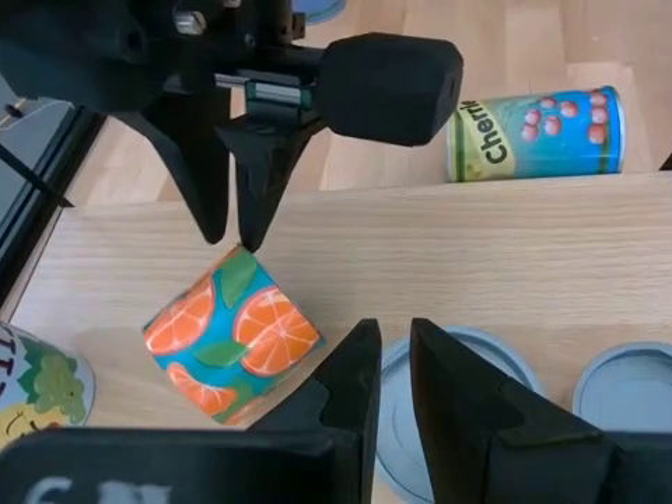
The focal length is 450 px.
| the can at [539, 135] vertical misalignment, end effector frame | 33mm up. |
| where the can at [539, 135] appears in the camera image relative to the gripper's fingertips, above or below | Above. |
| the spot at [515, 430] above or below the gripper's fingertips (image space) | Below. |
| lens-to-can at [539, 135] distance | 260mm. |
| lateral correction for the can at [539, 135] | 98mm right. |
